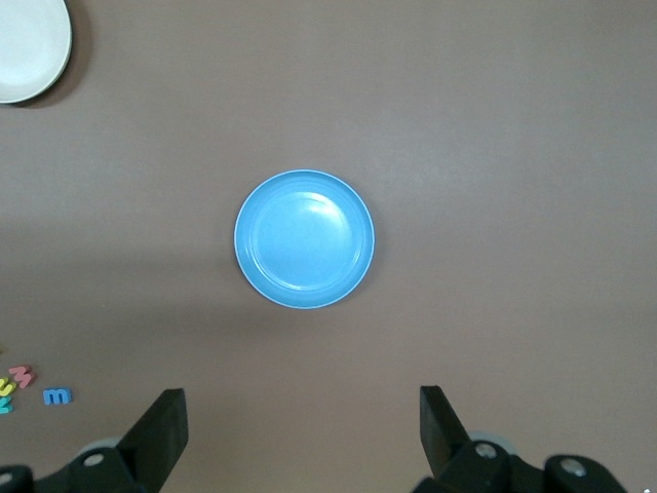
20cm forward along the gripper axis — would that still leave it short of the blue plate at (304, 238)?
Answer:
Yes.
